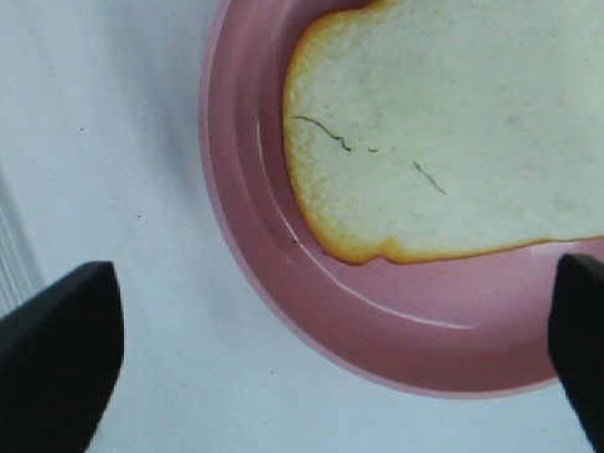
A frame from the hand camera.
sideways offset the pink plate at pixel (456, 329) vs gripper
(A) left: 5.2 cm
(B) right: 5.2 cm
B
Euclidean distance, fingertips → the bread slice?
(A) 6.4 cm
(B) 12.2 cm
B
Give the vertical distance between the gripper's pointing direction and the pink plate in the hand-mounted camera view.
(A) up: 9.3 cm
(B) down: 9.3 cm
B
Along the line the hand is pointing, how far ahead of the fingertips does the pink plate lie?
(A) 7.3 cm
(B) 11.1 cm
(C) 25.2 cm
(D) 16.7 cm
B
